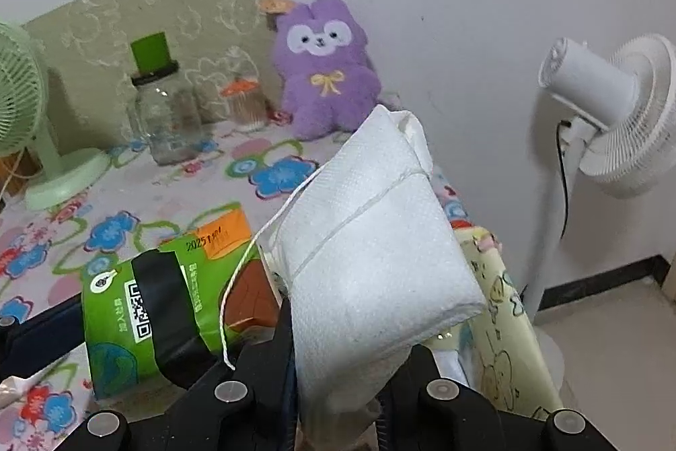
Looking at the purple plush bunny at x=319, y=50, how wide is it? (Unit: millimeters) I'd estimate 125 millimeters.
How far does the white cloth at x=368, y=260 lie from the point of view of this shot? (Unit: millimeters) Roughly 87 millimeters.
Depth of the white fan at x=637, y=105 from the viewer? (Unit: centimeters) The camera is 49.3 centimeters from the white fan at x=637, y=105.
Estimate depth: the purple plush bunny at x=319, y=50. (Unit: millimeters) 538 millimeters from the camera.
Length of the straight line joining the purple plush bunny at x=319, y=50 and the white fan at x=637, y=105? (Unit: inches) Straight line: 19.2 inches.
